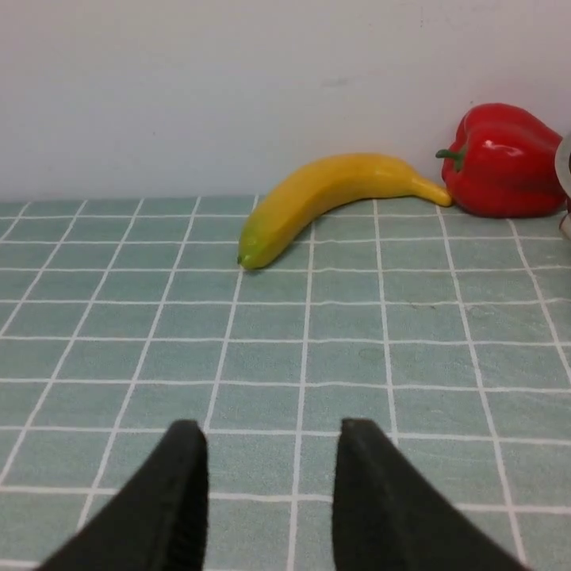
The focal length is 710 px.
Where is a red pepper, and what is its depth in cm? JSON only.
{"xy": [498, 173], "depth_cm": 49.3}
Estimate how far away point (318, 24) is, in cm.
51.2
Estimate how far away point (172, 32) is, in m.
0.521
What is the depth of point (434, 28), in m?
0.511
